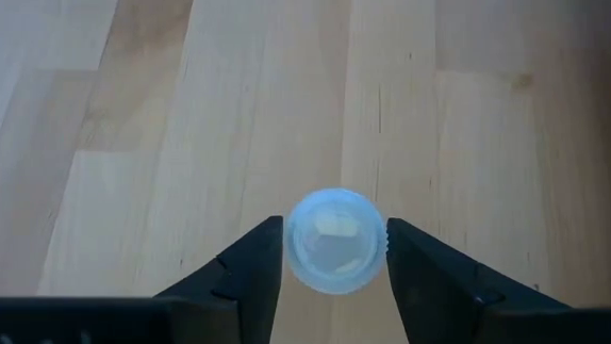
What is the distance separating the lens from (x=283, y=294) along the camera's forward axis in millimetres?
156

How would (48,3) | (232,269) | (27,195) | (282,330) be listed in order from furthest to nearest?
(48,3) → (27,195) → (282,330) → (232,269)

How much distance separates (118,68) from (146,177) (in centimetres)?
7.0

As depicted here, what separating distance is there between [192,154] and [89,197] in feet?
0.186

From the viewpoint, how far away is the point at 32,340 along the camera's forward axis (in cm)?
3.5

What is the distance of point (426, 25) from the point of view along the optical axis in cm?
19.0

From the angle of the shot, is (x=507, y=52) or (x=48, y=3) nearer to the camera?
(x=507, y=52)

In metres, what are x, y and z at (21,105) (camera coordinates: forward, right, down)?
(0.194, -0.161, -0.038)

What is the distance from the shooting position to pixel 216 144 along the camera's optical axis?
179 mm

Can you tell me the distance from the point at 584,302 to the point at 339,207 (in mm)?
126

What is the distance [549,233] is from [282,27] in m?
0.171

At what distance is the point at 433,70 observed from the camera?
0.597 feet

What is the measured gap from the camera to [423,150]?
17.0 cm

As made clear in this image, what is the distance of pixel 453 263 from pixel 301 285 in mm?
96

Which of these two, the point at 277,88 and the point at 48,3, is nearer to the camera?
the point at 277,88

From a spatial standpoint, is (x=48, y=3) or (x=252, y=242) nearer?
(x=252, y=242)

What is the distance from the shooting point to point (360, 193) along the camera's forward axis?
16.6 cm

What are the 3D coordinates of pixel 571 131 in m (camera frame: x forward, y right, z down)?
(0.167, 0.130, -0.020)

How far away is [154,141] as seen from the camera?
18.2cm

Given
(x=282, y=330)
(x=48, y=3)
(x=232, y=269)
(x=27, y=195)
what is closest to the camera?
(x=232, y=269)

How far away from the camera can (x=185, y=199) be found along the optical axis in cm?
17.2

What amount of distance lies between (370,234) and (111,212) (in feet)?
0.448

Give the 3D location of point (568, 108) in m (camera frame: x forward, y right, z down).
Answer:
(0.171, 0.132, -0.032)
